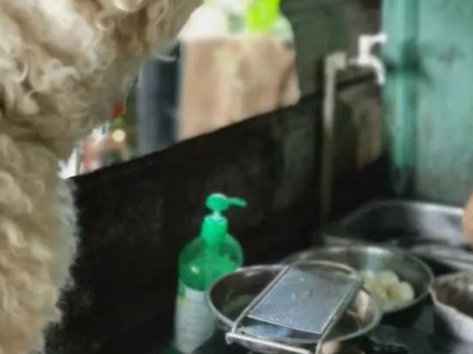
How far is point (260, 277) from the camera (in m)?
1.537
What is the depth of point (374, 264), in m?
1.813
